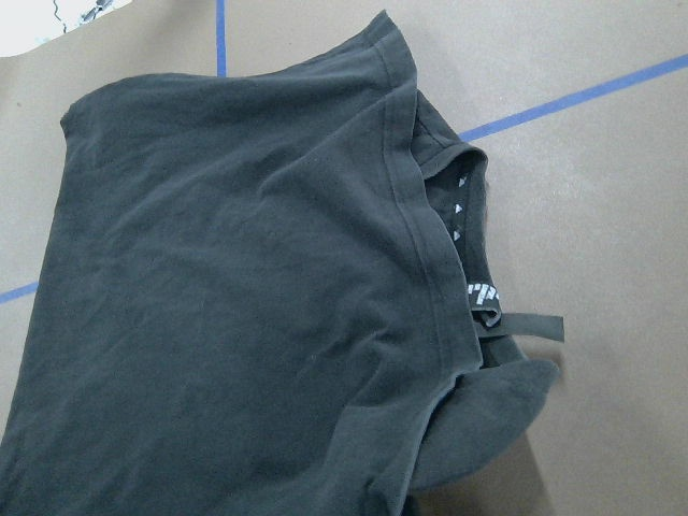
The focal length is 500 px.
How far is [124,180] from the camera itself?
1.447ft

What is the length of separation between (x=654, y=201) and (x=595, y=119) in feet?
0.236

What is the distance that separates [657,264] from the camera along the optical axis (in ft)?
0.893

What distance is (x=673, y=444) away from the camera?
0.231 meters

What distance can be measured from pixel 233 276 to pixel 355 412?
134 millimetres

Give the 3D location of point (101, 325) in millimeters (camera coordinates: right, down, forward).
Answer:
(-183, 52, 372)

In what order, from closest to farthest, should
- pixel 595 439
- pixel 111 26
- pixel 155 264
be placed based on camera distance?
pixel 595 439 < pixel 155 264 < pixel 111 26

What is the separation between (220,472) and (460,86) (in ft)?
1.038

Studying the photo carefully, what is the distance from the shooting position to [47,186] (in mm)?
493

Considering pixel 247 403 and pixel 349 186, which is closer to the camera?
pixel 247 403

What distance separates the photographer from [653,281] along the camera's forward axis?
269mm

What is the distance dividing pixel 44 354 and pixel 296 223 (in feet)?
0.716

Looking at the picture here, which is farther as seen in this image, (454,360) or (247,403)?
(247,403)

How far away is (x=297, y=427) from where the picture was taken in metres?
0.287

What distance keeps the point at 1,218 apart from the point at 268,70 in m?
0.302

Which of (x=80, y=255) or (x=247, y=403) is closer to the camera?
(x=247, y=403)

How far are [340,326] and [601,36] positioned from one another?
284 mm

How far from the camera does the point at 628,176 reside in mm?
302

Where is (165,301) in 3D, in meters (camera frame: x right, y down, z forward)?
(-0.132, 0.033, 0.363)

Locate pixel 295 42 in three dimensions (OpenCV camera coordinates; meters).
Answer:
(-0.048, -0.205, 0.477)

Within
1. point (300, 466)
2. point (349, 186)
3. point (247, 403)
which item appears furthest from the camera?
point (349, 186)

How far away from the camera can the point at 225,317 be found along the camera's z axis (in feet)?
1.113

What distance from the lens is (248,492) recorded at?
10.92 inches
